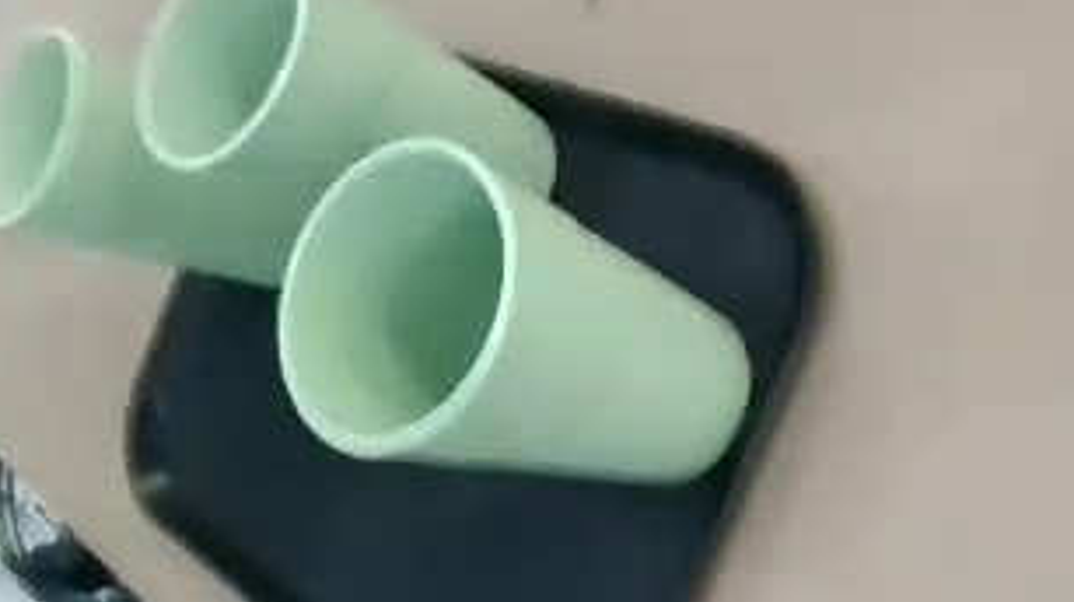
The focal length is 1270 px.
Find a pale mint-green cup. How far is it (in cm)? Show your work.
Location: (393, 334)
Endpoints: (435, 460), (585, 228)
Size in the image = √((585 − 435)² + (460 − 228)²) = 276 px
Physical size ≈ 7.9 cm
Depth = focal length × physical size ÷ size in the image = 1270 × 7.9 ÷ 276 = 36.4 cm
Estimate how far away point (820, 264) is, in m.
0.445
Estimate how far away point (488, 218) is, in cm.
39.2
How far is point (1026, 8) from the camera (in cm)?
41.7
